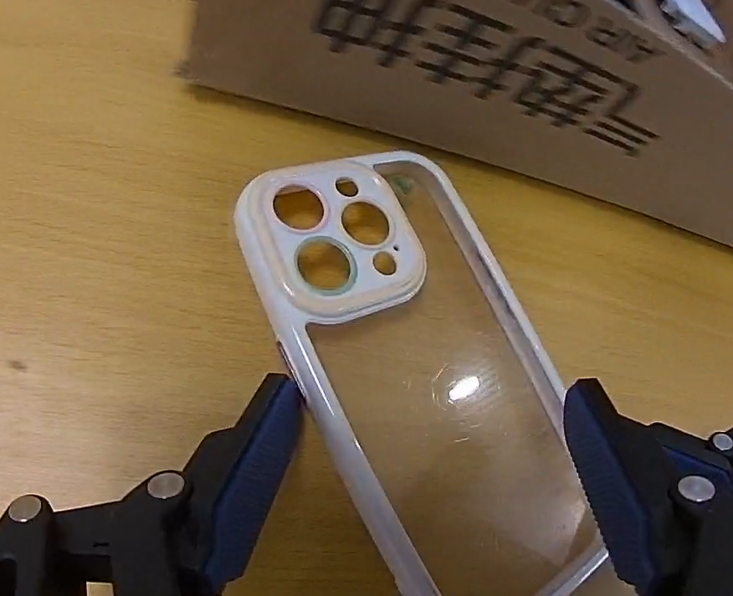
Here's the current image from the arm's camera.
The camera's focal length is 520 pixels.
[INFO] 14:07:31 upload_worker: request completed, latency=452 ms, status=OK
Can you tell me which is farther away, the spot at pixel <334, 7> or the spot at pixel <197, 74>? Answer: The spot at pixel <197, 74>.
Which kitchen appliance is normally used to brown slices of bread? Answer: A toaster
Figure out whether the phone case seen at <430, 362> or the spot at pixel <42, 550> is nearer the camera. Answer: The spot at pixel <42, 550>.
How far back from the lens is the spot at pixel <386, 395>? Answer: 14.2 cm.
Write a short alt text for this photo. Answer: Gripper fingers on either side of a white-edged clear phone case on a wooden surface.
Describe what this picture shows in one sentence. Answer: A clear phone case with a white frame lies on a wooden surface between two dark gripper fingers, with a cardboard box behind it.
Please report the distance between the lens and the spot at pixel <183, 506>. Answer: 7.6 cm.
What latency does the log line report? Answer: 452 ms
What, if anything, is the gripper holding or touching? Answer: Its fingers appear to be touching the sides of a clear phone case with a white frame.
